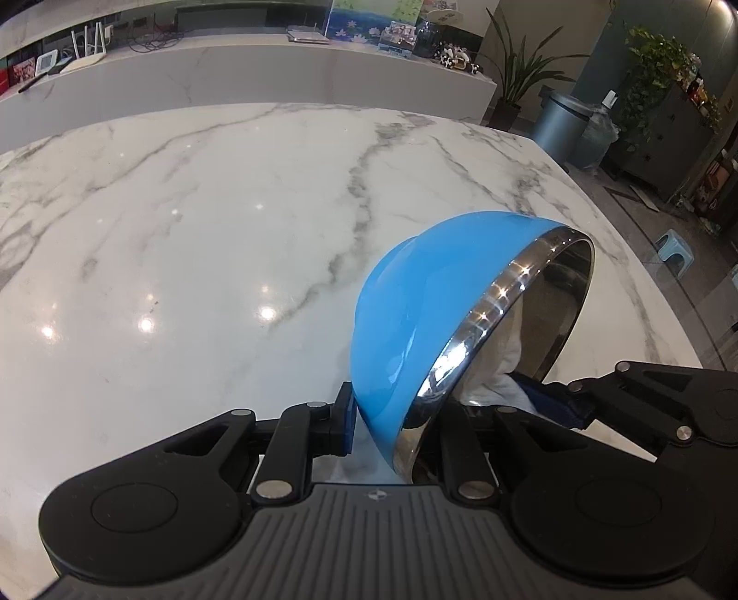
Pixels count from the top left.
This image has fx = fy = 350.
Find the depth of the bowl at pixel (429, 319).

Its depth is about 96 mm.

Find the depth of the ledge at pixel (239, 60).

Its depth is about 933 mm.

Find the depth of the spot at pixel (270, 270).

Its depth is about 219 mm.

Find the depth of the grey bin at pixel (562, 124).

Its depth is about 1331 mm.

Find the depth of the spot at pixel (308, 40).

Its depth is about 1010 mm.

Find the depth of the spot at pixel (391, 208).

Its depth is about 291 mm.

